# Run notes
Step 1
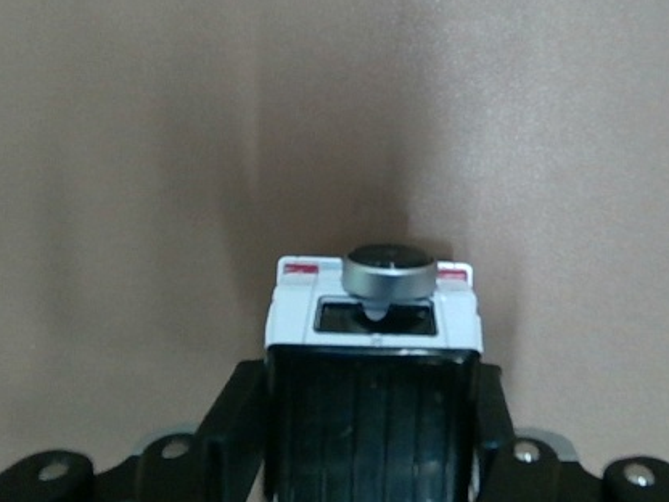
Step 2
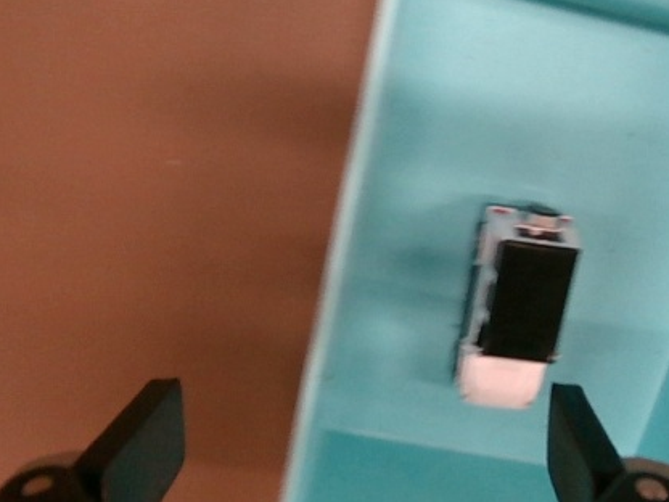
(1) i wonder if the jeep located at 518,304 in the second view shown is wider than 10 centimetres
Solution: no
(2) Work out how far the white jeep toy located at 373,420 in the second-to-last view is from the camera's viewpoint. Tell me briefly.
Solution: Close to 12.6 centimetres.
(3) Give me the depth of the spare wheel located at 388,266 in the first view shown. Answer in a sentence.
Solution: It's roughly 13.8 centimetres from the lens.
